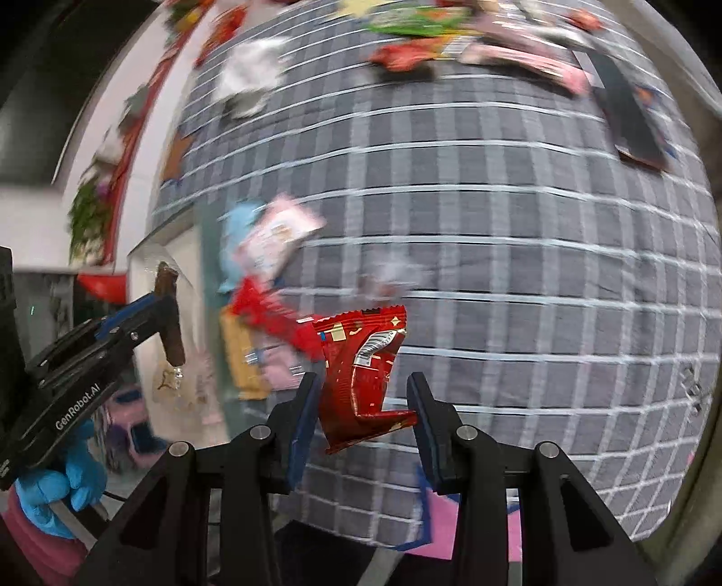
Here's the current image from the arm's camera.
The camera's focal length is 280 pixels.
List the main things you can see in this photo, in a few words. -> Gripper fingers, shiny packet, checked cloth, open box, assorted small packets, blue-gloved hand
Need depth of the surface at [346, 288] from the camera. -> 25.6 centimeters.
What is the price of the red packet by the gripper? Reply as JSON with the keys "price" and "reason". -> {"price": null, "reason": "The photo doesn't show what the packet costs."}
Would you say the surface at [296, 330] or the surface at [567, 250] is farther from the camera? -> The surface at [296, 330].
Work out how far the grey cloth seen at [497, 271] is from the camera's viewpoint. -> 20.7 centimeters.
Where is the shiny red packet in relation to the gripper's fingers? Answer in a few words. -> Between the two black fingers
